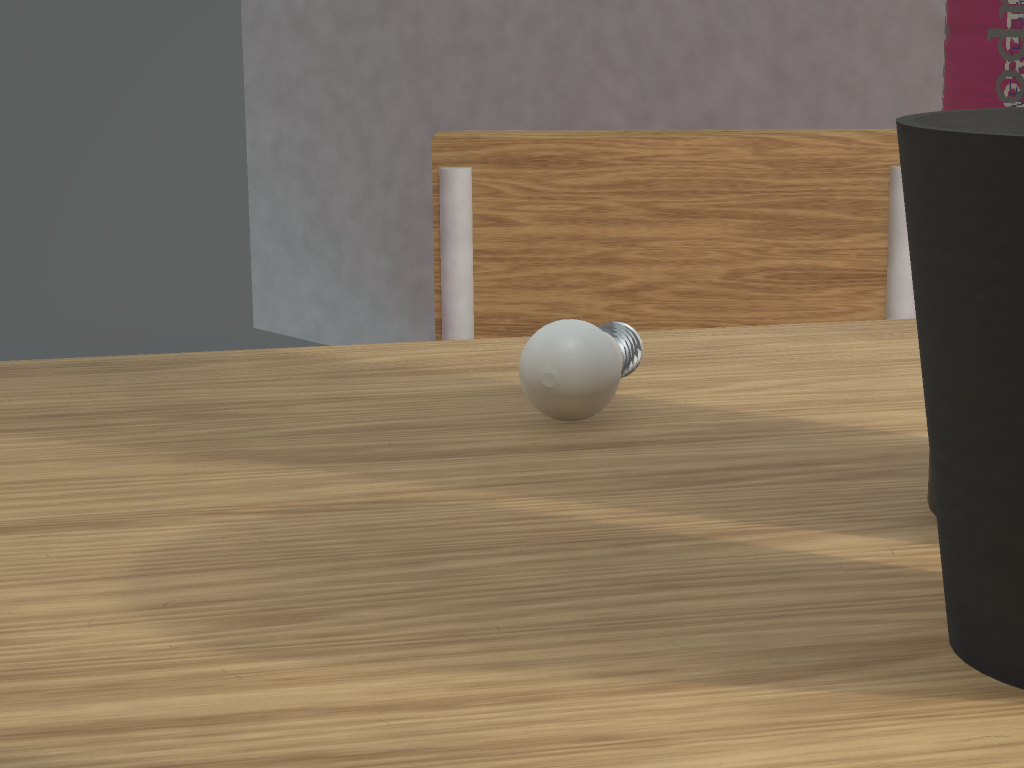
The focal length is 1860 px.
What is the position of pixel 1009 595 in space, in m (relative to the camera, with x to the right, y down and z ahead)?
(0.085, 0.036, 0.317)

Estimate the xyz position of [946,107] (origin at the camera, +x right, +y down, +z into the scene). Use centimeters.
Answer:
(9.6, -6.1, 41.0)

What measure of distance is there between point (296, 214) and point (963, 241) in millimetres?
5009

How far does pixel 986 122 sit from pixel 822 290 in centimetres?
124.2

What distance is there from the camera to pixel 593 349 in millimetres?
510

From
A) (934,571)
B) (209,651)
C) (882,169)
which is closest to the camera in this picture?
(209,651)

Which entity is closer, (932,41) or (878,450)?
(878,450)

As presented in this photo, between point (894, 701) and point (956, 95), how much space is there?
0.149 metres

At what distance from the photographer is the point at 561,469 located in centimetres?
47.1

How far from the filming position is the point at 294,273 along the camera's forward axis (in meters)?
5.297

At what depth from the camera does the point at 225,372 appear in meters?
0.596

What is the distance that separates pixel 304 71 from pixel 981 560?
193.76 inches

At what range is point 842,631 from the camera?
35.0 cm

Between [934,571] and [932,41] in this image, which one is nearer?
[934,571]

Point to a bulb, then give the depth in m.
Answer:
(577, 366), 0.508 m

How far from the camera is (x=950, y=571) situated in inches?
13.10

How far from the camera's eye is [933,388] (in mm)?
325

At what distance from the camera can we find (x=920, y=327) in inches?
12.91
